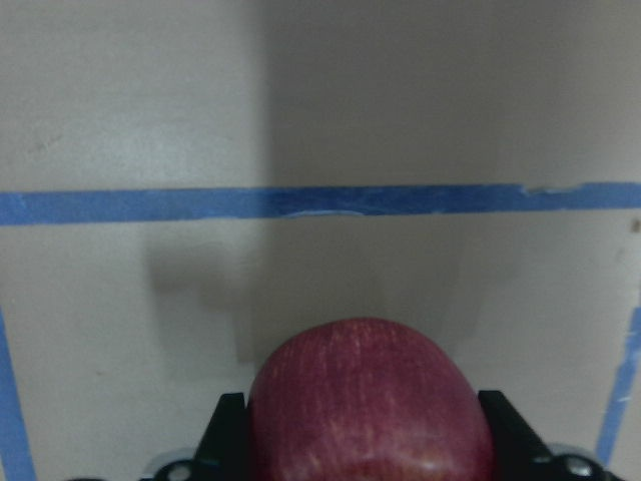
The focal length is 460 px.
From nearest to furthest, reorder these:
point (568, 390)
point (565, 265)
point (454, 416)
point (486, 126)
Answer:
point (454, 416)
point (486, 126)
point (565, 265)
point (568, 390)

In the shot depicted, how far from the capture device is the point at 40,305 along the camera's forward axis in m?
0.144

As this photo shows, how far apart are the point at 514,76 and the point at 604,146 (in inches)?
1.72

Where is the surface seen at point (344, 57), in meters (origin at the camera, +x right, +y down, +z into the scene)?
(0.006, -0.054, 0.136)

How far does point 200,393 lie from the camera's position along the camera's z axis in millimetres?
164

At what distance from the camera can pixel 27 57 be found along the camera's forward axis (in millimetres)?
122

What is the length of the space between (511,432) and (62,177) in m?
0.143

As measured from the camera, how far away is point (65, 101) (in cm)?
12.7

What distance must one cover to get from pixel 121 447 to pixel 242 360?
54 millimetres

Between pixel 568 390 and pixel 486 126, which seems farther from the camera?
pixel 568 390

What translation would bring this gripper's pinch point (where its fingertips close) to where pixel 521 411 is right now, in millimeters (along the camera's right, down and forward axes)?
(70, 13, 33)

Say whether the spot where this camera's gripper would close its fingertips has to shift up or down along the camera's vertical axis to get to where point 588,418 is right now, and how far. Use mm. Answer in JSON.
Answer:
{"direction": "down", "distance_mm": 19}

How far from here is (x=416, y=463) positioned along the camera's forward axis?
0.370ft

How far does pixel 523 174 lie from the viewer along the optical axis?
158 mm

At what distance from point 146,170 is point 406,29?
0.284 feet

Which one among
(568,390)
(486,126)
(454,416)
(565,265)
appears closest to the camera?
(454,416)

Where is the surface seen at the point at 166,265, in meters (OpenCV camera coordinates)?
(-0.049, 0.007, 0.147)

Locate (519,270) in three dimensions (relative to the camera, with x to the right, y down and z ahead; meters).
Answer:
(0.072, 0.010, 0.170)

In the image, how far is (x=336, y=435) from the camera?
0.382ft

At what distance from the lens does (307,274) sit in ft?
0.512

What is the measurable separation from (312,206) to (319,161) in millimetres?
15

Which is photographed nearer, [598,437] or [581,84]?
[581,84]

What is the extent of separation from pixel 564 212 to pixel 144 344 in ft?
0.500

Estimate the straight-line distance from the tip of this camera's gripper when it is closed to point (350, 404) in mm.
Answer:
43

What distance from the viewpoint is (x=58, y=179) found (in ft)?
0.436

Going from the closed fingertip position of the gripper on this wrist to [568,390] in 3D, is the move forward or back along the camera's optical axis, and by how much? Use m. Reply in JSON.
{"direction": "forward", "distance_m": 0.034}

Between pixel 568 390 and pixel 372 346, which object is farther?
pixel 568 390
